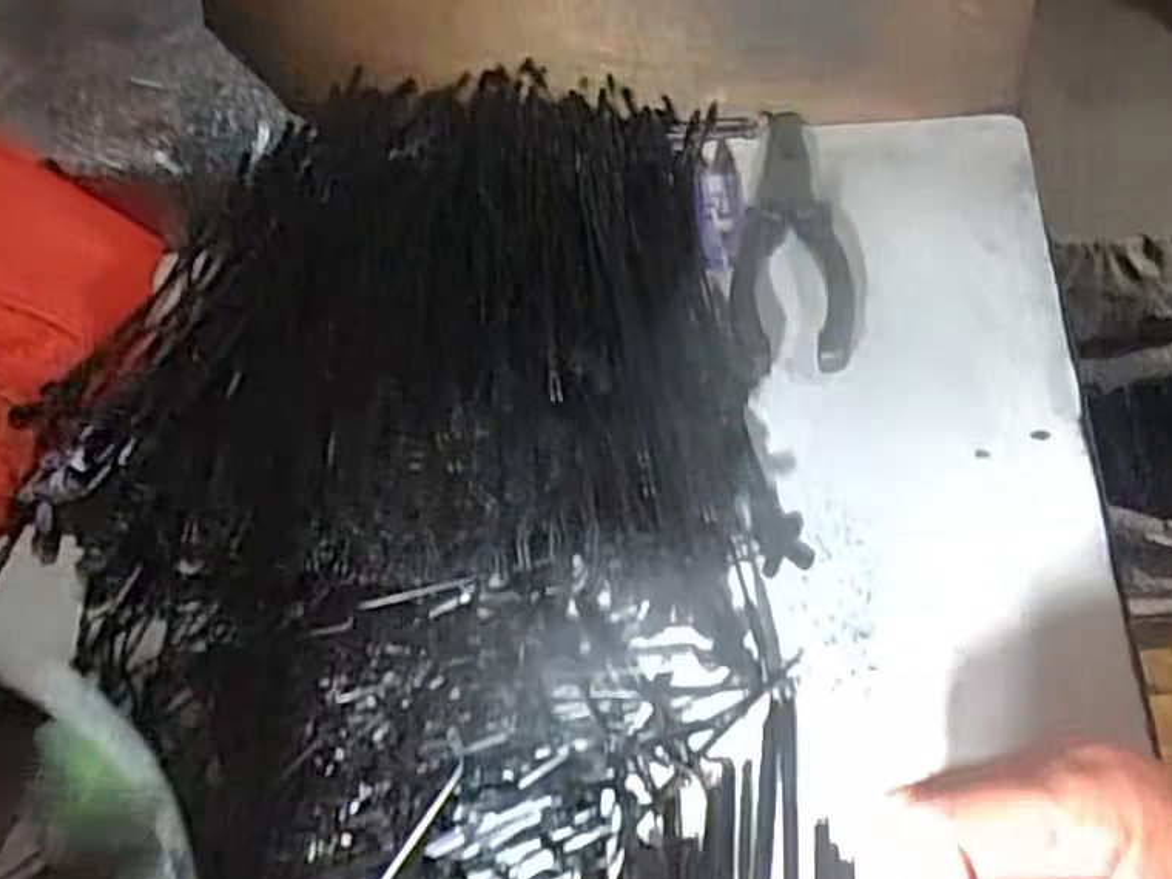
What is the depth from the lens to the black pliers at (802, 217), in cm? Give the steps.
Edges: (798, 115), (821, 371)
True size across the view ≈ 11.6 cm
Size in pixels = √((821 - 798)² + (371 - 115)²) = 257 px
Focal length ≈ 1020 px
Distance from the camera = focal length · true size / size in pixels = 1020 · 11.6 / 257 = 46.0 cm
